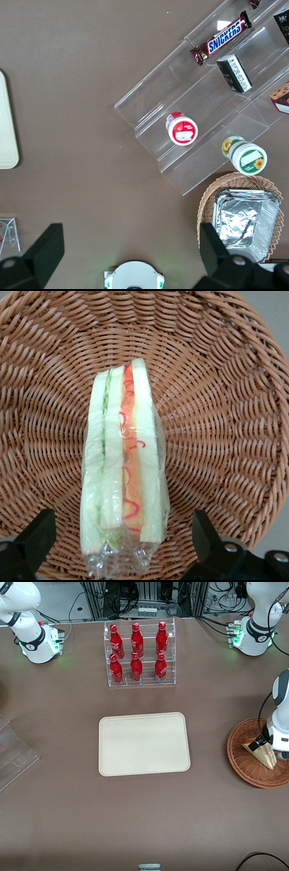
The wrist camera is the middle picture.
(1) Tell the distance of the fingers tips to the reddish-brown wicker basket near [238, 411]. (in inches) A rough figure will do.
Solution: The reddish-brown wicker basket near [238, 411] is located 6 inches from the end effector's fingertips.
